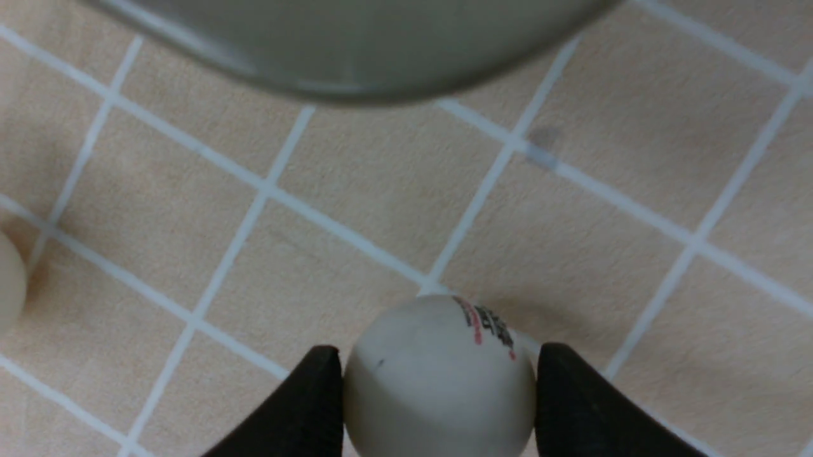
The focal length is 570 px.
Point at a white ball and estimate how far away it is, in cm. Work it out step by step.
Location: (439, 373)
Edge pixels: (345, 376), (533, 376)
Apparent size = 533 - 345 = 188 px
True size: about 3.6 cm
Distance = focal length * true size / apparent size = 570 * 3.6 / 188 = 10.9 cm
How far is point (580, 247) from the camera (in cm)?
13.6
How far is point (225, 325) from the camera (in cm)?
14.9
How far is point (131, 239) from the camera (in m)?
0.151
